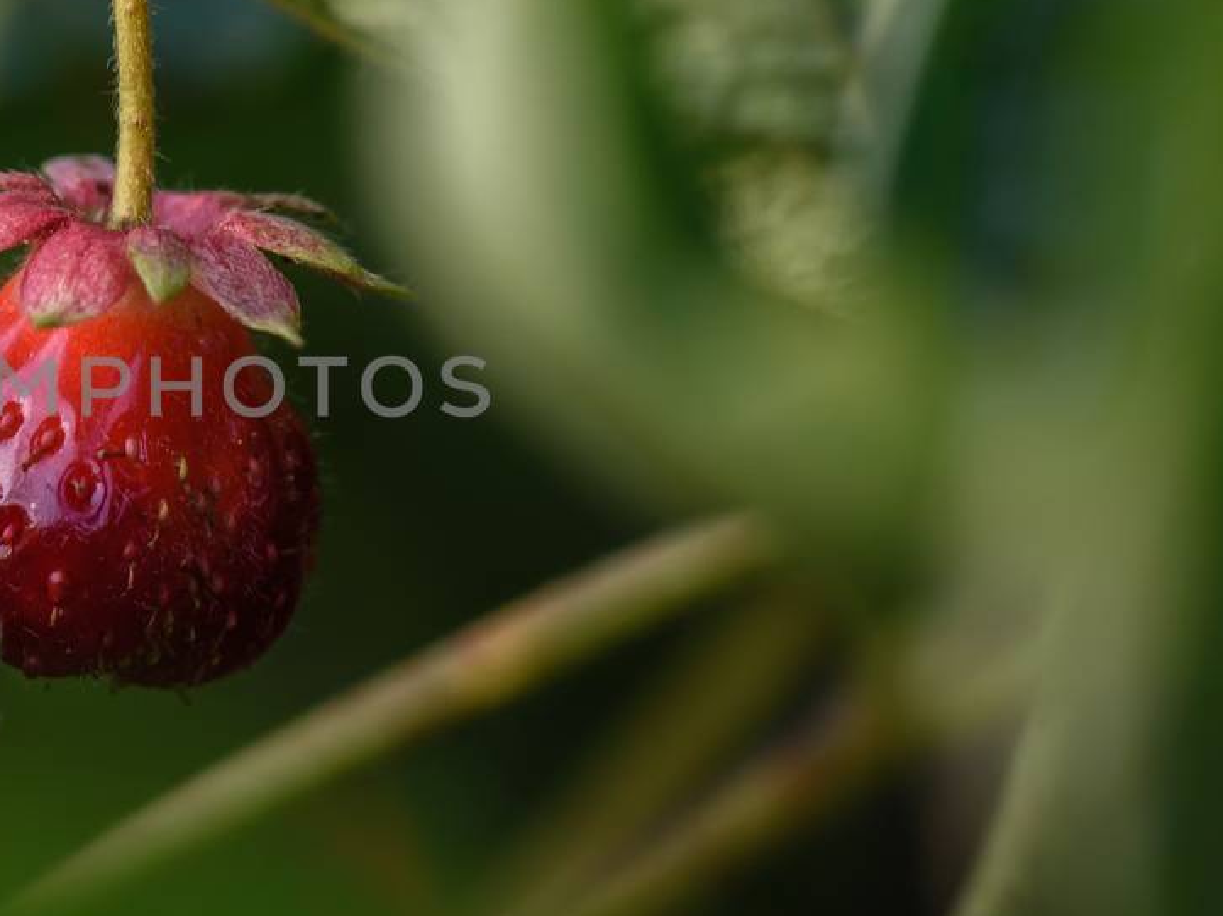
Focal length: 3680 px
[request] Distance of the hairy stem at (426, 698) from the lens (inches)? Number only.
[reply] 7.7
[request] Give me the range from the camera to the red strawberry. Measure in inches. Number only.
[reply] 7.2
